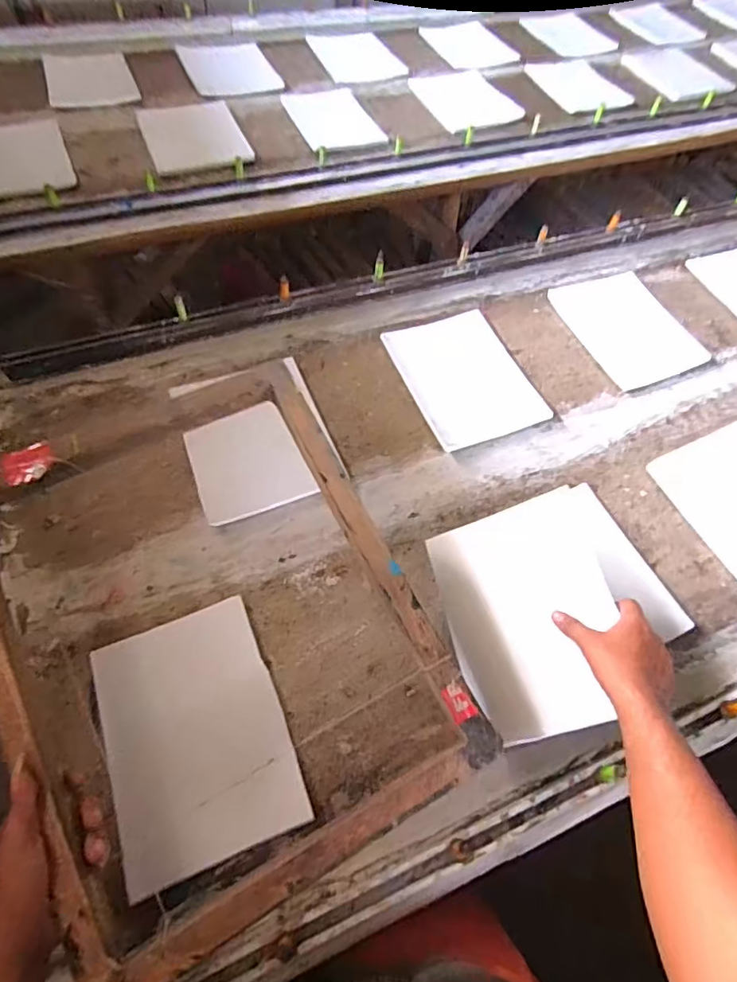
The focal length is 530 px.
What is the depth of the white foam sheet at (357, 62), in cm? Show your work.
Edges: (306, 38), (407, 75)
True span ≈ 30.2 cm
Span in the image = √((407 − 306)² + (75 − 38)²) = 108 px
Depth = focal length × true span ÷ span in the image = 530 × 30.2 ÷ 108 = 148.2 cm
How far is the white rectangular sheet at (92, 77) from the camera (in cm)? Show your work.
Edges: (46, 85), (135, 82)
True span ≈ 22.3 cm
Span in the image = √((135 − 46)² + (85 − 82)²) = 89 px
Depth = focal length × true span ÷ span in the image = 530 × 22.3 ÷ 89 = 132.8 cm
